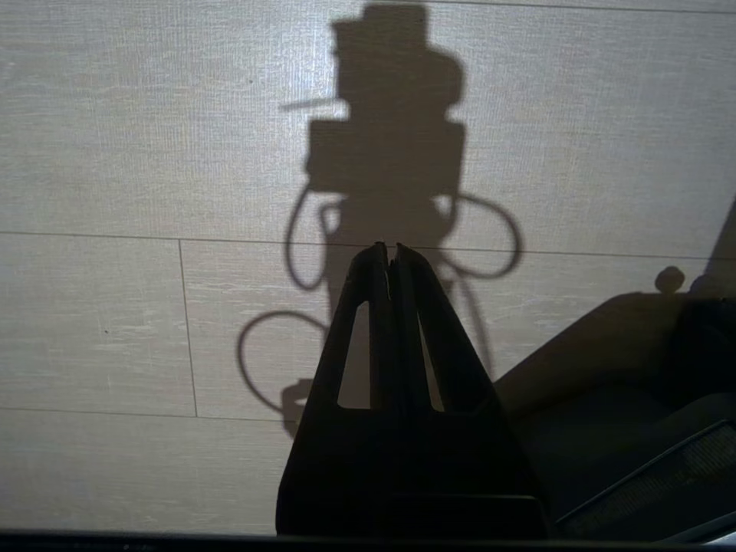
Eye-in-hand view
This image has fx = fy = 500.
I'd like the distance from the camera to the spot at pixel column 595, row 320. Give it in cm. 48.1 centimeters or so.
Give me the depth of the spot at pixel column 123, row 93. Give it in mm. Looks like 395 millimeters.
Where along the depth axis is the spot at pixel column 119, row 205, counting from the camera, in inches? 16.9 inches or so.
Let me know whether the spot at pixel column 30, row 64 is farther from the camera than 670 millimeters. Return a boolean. False
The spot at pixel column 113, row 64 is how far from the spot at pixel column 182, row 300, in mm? It comes to 207 millimeters.
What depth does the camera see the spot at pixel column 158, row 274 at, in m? Its depth is about 0.452 meters.
